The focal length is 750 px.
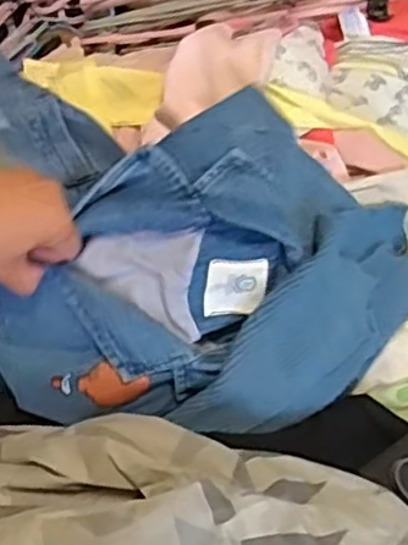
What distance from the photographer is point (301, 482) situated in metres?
0.605

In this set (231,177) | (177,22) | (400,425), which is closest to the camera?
(231,177)

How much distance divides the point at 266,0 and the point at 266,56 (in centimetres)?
15.8

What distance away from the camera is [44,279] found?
0.583 m

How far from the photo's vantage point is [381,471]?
2.226ft

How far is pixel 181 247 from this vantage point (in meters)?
0.609

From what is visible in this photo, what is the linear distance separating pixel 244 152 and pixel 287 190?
0.160 feet

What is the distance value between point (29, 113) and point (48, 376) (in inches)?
8.58

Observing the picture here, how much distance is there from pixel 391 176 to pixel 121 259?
252mm

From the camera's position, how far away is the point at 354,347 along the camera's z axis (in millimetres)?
660

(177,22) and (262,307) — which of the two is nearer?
(262,307)

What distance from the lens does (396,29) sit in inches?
29.39

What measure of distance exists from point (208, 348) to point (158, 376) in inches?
2.38

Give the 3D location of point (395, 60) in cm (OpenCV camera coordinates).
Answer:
(17.9, -20.2, 72.9)

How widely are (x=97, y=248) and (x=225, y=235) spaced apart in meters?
0.106

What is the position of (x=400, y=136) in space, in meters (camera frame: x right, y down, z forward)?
(0.177, -0.125, 0.707)

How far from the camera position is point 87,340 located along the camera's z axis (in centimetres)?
61.2

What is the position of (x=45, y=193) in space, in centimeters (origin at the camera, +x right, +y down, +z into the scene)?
(-11.3, -5.7, 52.4)

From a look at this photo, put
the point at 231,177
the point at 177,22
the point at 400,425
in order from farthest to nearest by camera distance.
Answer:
the point at 177,22, the point at 400,425, the point at 231,177

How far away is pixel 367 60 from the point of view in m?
0.726

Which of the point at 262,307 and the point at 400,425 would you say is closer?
the point at 262,307

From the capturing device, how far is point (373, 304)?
0.659 meters
